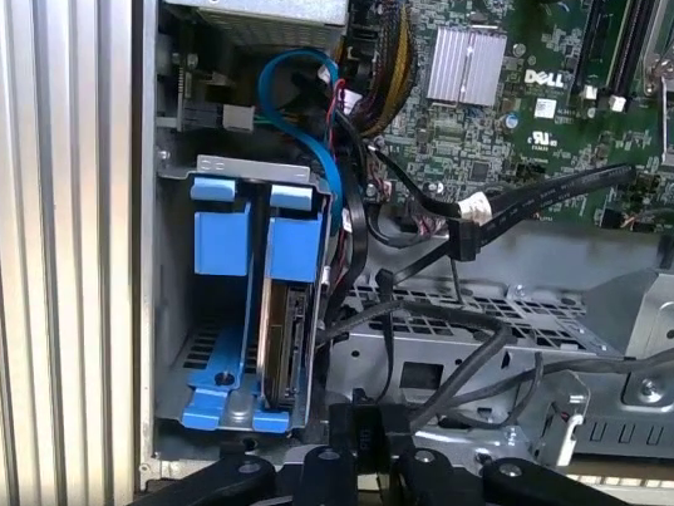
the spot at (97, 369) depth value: 37.4cm.
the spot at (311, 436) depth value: 23.8cm.
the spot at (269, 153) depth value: 25.5cm.
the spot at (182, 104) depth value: 19.9cm.
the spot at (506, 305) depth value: 35.6cm.
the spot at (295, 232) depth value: 20.2cm.
